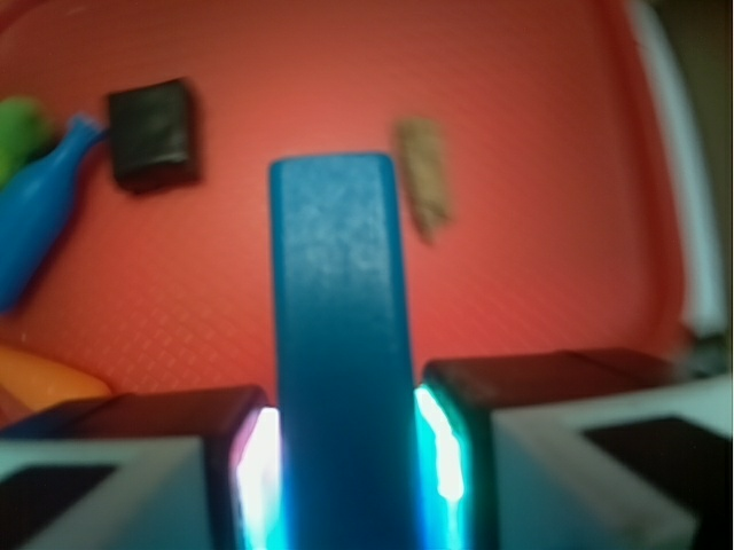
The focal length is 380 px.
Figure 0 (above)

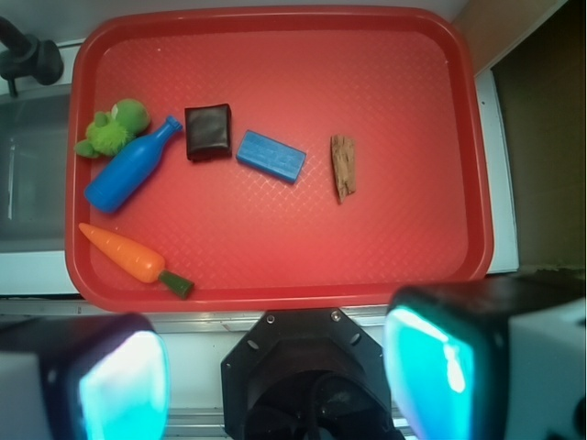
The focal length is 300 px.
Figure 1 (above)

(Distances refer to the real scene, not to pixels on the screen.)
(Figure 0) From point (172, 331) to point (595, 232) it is 0.235 m.
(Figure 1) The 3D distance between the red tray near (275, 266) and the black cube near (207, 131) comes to 0.141 m.
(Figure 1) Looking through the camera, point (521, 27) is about 0.232 m away.
